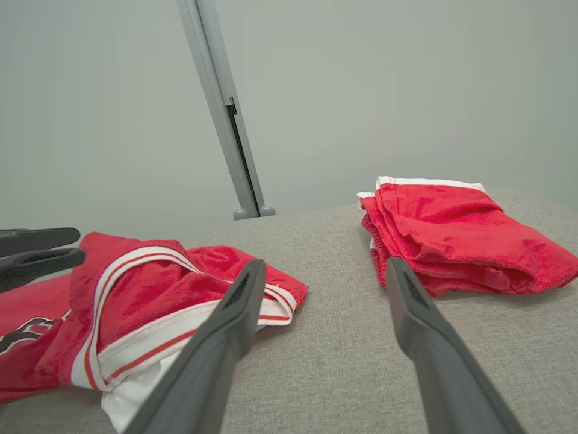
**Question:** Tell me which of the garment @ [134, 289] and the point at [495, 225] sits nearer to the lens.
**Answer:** The garment @ [134, 289]

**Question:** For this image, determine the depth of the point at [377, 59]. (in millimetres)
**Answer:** Approx. 603 mm

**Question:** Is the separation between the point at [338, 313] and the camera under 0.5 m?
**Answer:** Yes

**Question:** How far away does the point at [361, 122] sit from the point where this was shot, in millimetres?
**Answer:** Approx. 666 mm

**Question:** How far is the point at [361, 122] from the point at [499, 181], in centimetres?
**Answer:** Approx. 40 cm

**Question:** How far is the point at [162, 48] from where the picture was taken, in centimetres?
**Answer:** Approx. 62 cm

